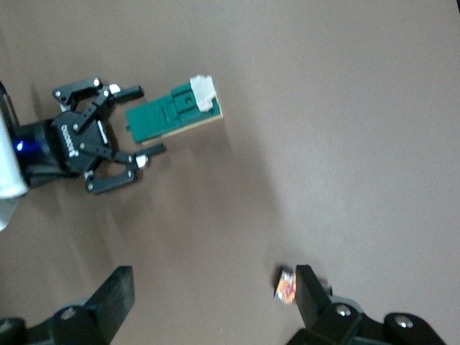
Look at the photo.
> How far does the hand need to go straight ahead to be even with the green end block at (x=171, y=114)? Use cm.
20.2 cm
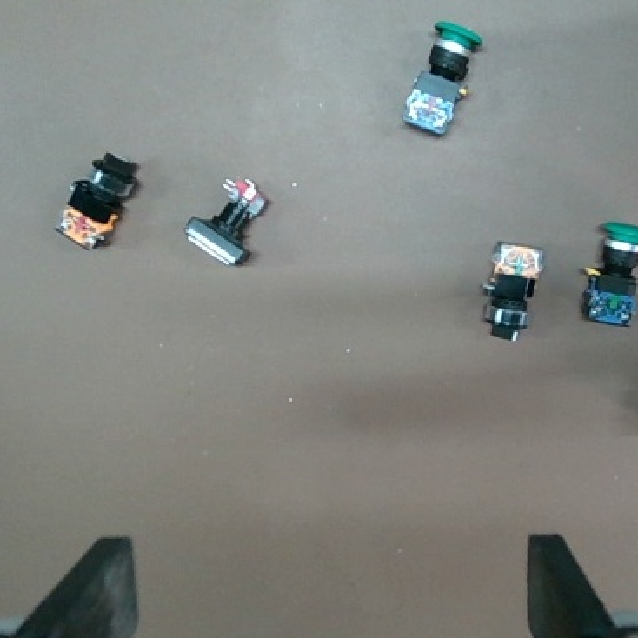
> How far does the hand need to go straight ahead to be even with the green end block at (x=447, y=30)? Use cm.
36.6 cm
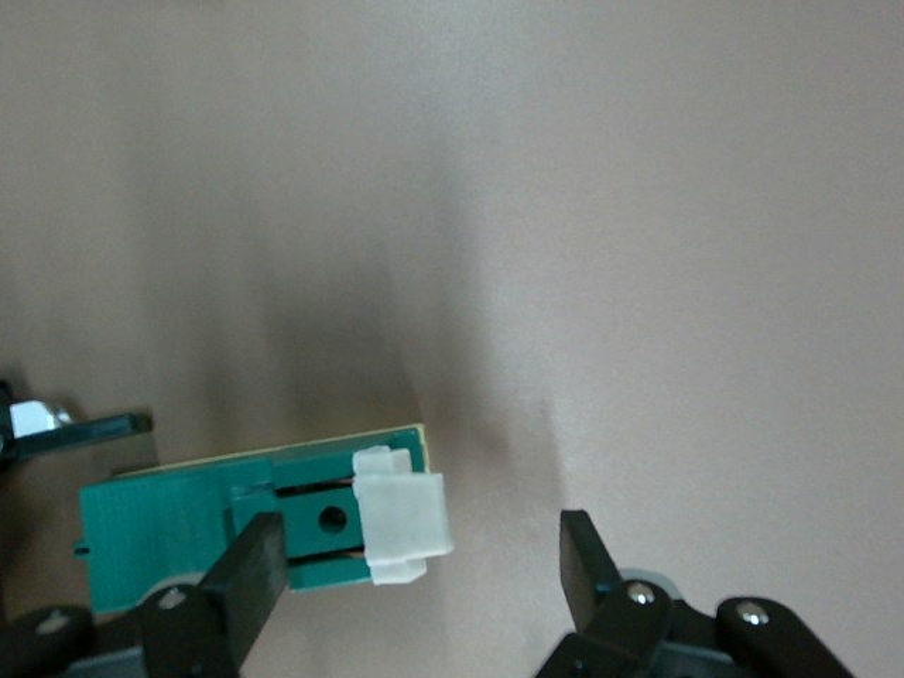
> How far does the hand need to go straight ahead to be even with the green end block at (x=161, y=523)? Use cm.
2.2 cm
